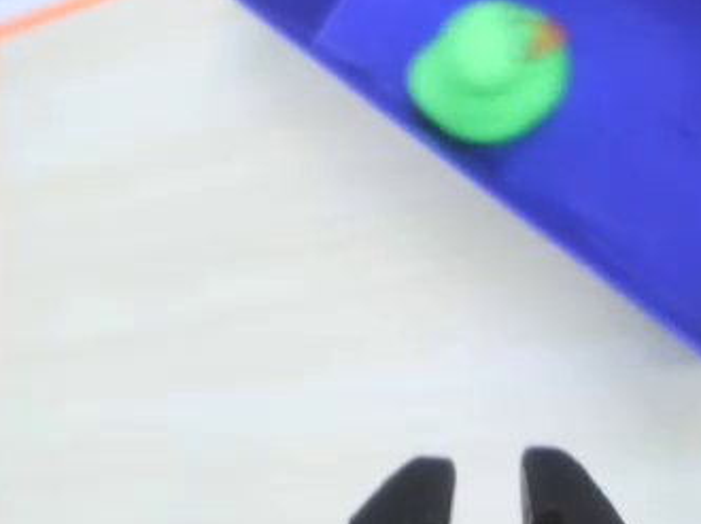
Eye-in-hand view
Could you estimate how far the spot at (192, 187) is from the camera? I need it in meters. 0.365
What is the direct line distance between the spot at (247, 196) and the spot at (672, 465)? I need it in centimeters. 21.3
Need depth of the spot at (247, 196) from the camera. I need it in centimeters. 34.9
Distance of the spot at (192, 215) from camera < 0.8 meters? yes
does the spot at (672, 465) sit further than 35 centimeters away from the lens no
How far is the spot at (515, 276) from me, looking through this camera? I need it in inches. 11.1
